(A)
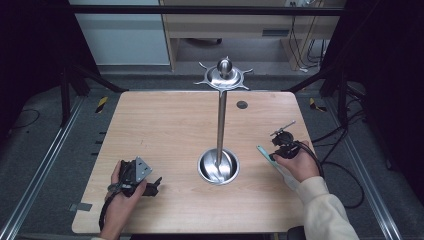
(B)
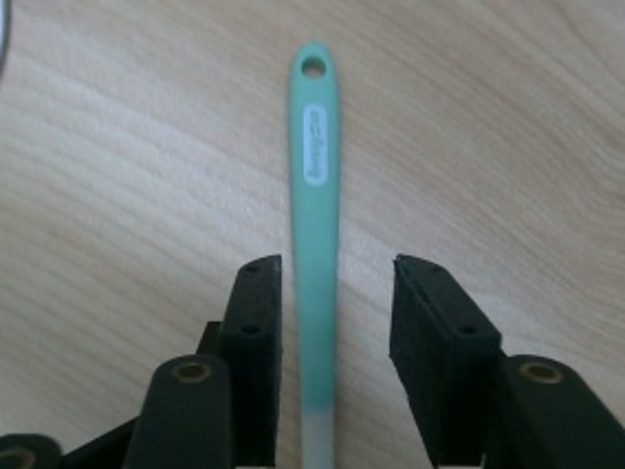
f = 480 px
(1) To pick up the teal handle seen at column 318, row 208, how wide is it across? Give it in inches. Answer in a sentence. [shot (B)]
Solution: To grasp the teal handle seen at column 318, row 208, the gripper must open about 0.5 inches.
